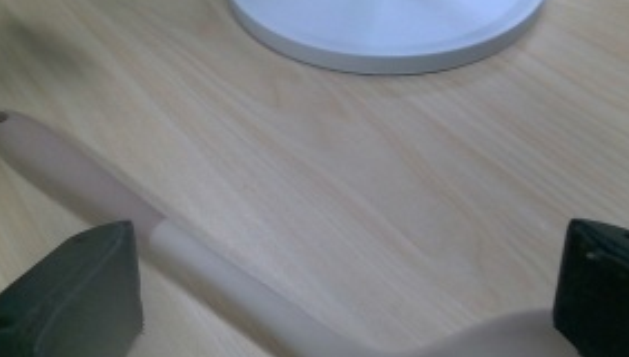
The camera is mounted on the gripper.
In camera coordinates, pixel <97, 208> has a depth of 8.7 inches.
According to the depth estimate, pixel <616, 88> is 10.3 inches from the camera.
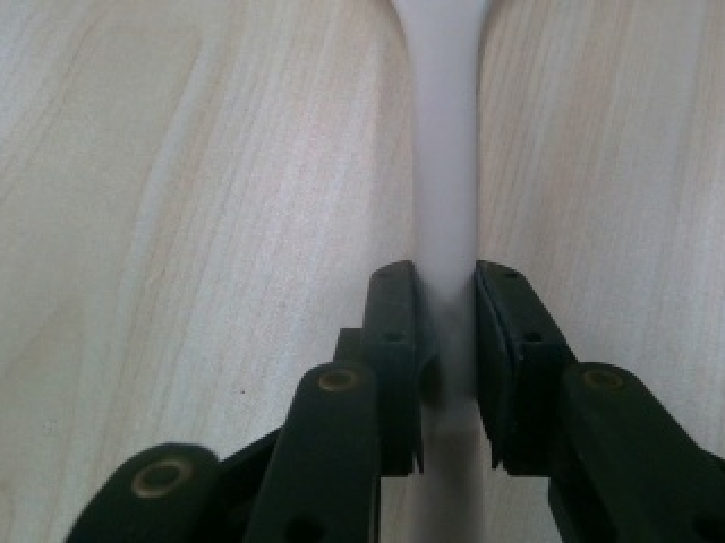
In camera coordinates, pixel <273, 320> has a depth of 4.6 inches.
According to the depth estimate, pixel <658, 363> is 4.4 inches from the camera.
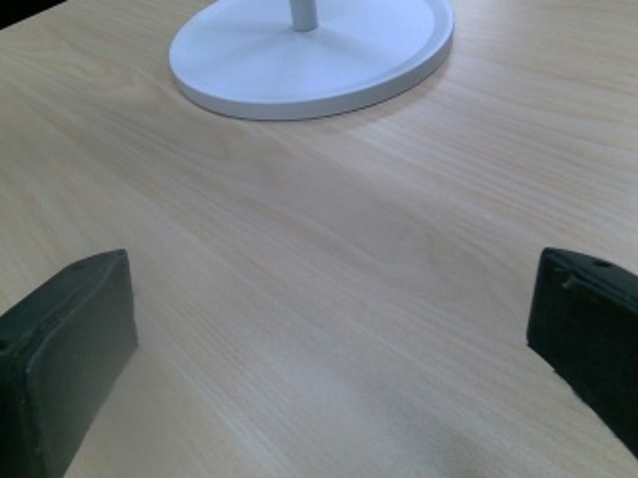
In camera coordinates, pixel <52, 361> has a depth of 2.4 inches.
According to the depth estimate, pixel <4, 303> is 7.5 inches from the camera.
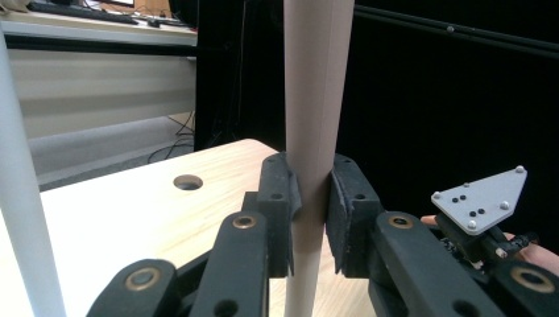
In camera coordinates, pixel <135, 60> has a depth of 57.7 inches.
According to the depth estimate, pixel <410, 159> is 45.5 inches from the camera.
